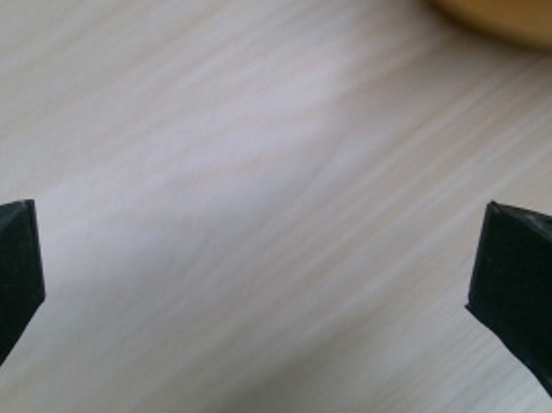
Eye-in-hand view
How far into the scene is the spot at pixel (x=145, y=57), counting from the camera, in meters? Estimated at 0.186 m.
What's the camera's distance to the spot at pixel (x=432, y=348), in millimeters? Estimated at 146 mm.
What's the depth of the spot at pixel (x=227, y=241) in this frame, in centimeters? Roughly 15.7 cm from the viewpoint.
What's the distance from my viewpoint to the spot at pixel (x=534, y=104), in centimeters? Maybe 18.3 cm.
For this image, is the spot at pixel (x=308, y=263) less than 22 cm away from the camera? Yes
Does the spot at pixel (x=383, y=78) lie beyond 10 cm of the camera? Yes
